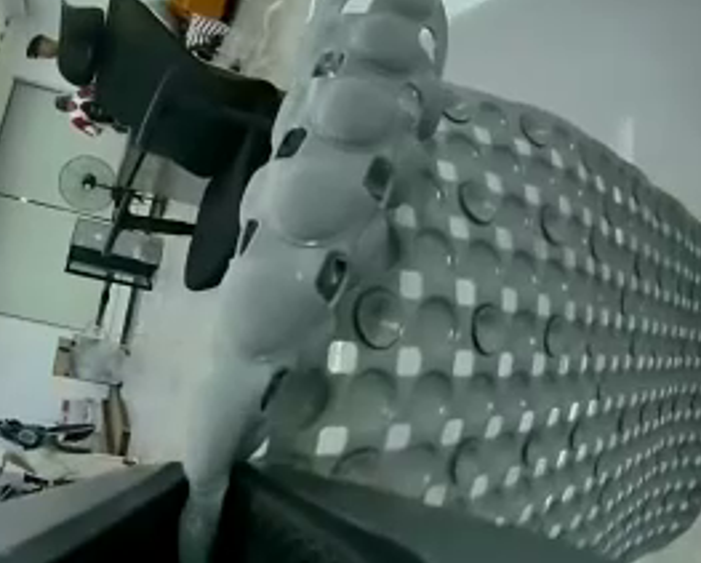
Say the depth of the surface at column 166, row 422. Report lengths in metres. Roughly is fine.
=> 2.64 metres
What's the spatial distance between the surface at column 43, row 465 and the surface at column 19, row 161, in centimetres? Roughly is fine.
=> 381 centimetres
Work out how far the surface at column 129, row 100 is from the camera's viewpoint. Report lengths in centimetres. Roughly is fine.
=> 108 centimetres
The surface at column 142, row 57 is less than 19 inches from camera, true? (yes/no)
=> No
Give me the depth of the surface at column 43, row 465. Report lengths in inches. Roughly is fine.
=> 97 inches
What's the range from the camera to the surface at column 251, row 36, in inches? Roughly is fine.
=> 115 inches
